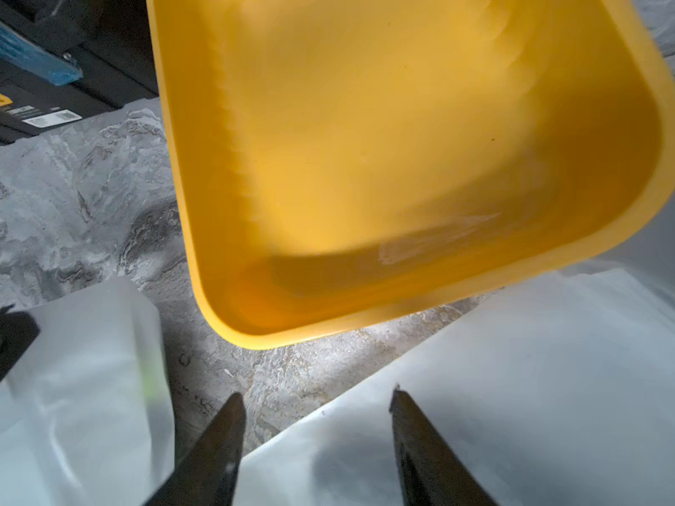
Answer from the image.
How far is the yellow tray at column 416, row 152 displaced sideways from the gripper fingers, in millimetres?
I'd say 68 millimetres to the right.
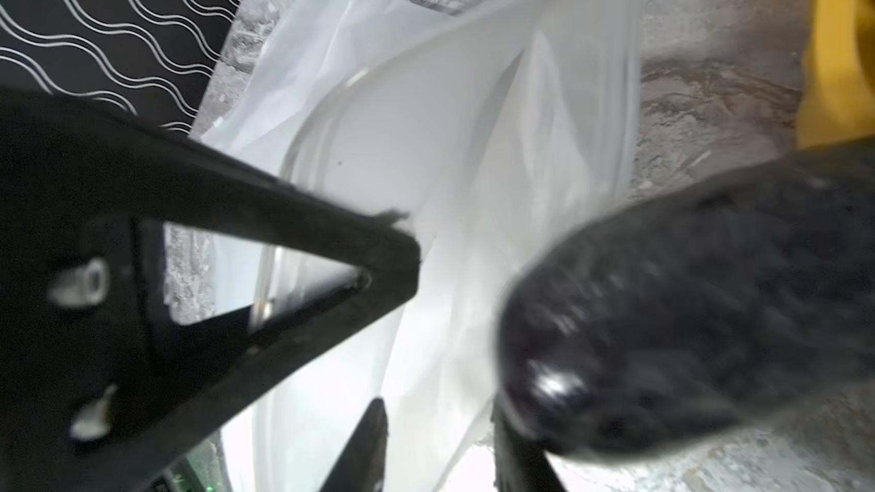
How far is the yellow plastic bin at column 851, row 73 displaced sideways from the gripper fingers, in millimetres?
I'd say 110 millimetres to the right.
